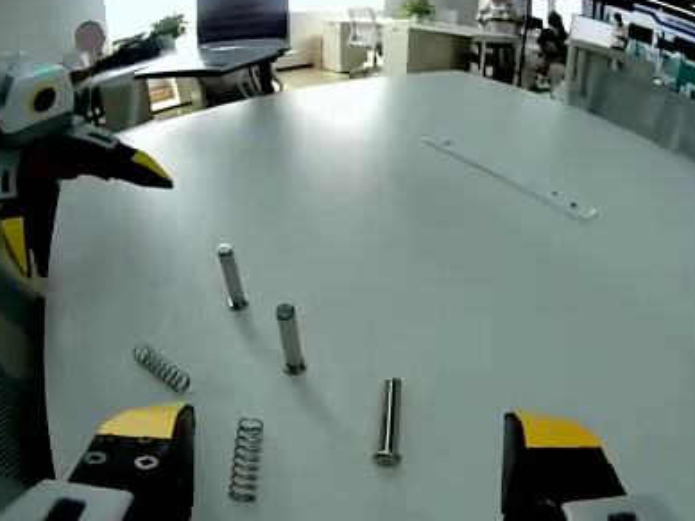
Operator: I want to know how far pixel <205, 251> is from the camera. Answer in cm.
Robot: Its depth is about 35.4 centimetres.
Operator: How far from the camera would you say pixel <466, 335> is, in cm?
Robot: Around 27.7 centimetres.
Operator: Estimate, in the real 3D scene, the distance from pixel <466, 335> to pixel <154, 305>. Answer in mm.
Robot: ~256 millimetres
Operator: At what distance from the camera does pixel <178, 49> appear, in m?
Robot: Estimated at 2.246 metres.
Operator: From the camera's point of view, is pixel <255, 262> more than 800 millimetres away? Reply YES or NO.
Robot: NO.
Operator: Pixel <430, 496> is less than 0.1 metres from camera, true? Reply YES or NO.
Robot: NO.
